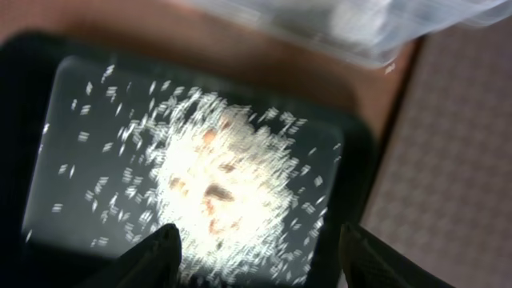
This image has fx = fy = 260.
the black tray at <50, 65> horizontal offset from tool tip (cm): 16.5 left
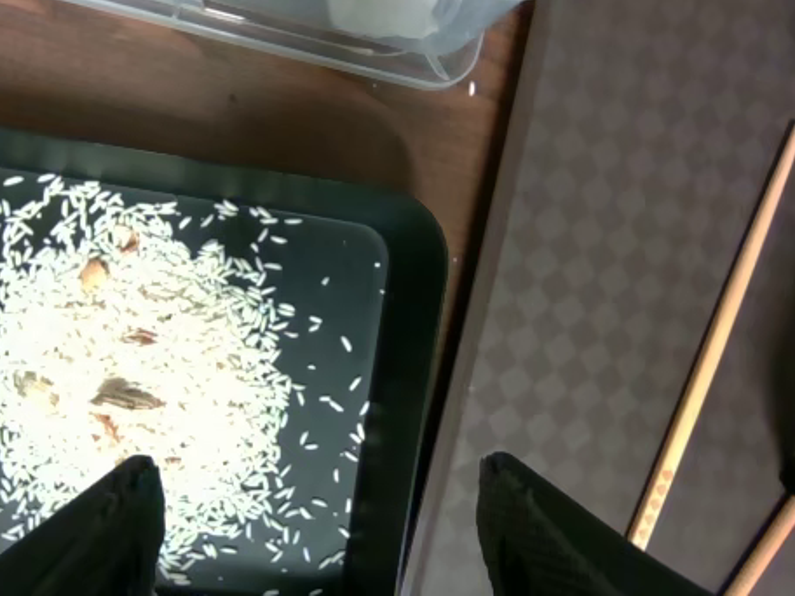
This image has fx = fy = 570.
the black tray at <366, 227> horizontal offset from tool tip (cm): 2.2 right
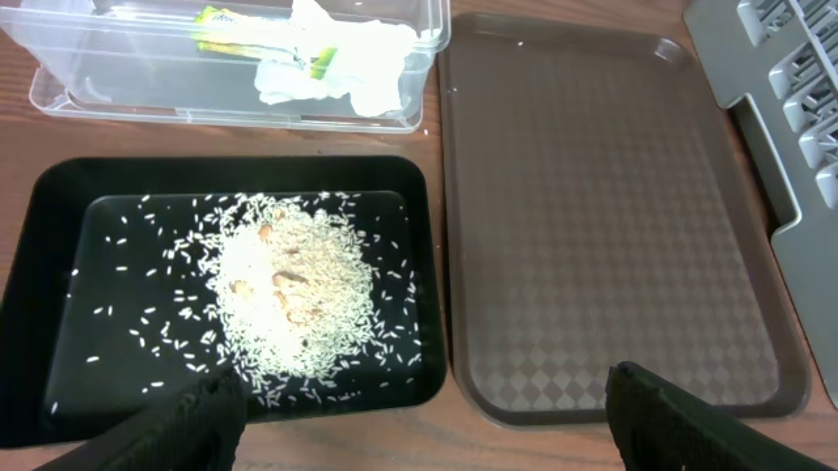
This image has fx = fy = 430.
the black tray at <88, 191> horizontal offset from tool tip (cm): 25.3 left
